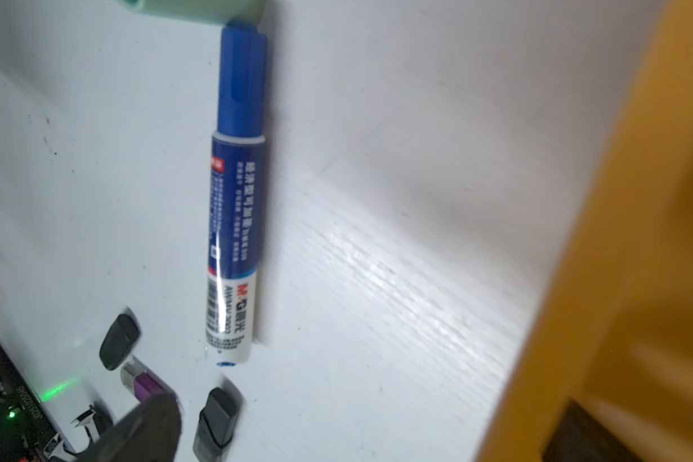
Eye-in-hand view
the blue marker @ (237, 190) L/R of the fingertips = left
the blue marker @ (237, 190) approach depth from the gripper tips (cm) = 6.1
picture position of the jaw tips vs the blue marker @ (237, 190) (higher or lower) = lower
